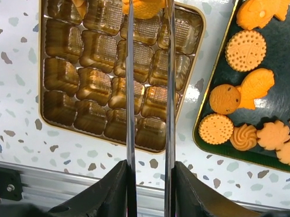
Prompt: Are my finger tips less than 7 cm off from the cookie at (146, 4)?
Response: no

